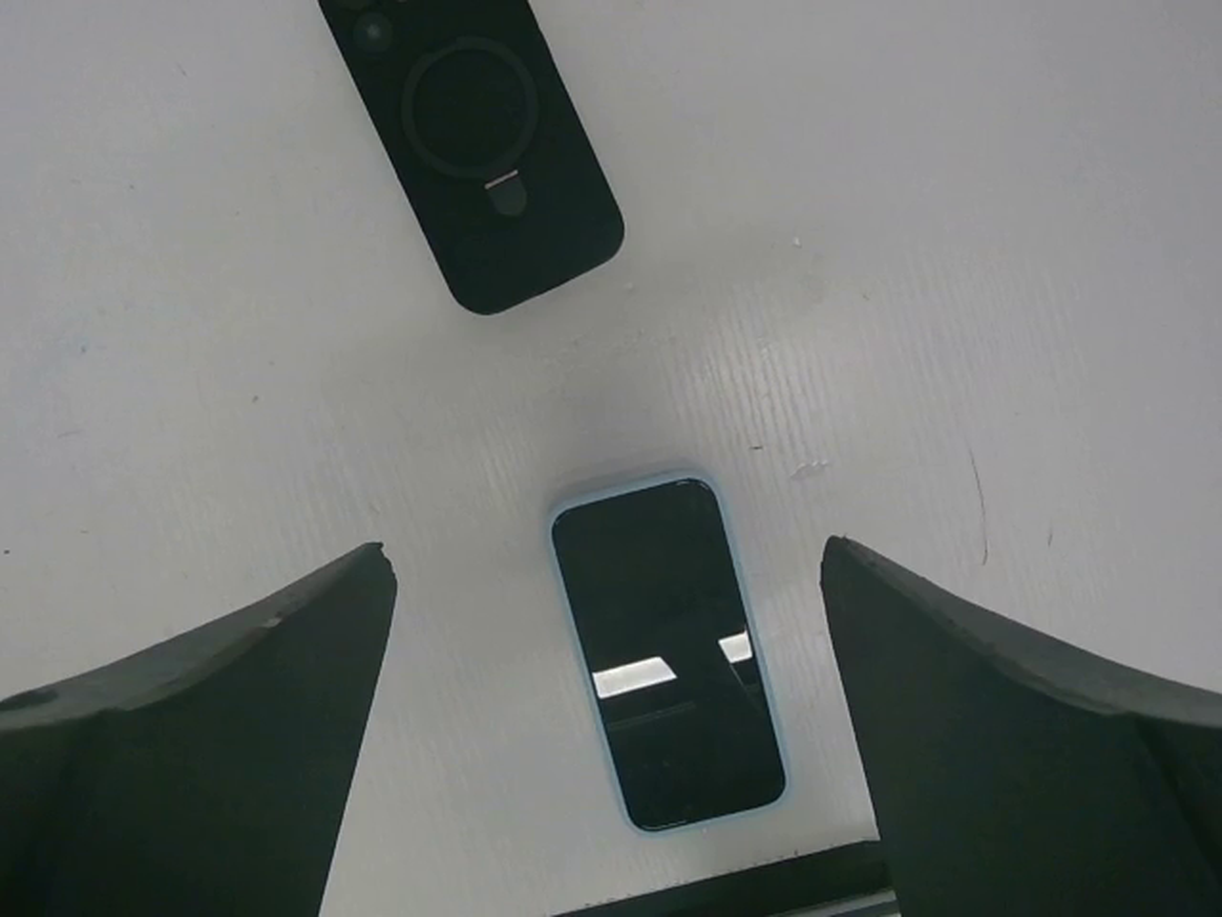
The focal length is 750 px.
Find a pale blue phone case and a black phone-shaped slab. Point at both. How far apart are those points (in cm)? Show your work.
Pale blue phone case: at (636, 491), depth ~ 30.2 cm
Black phone-shaped slab: at (472, 144), depth ~ 29.3 cm
Gap in the image plane ~ 15.2 cm
Depth gap = 30.2 - 29.3 = 0.9 cm
Total distance = sqrt(gap in the image plane**2 + depth gap**2) = sqrt(15.2**2 + 0.9**2) = 15.2 cm
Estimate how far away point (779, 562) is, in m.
0.32
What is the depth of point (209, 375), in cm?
31.6
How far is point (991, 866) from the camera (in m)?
0.08
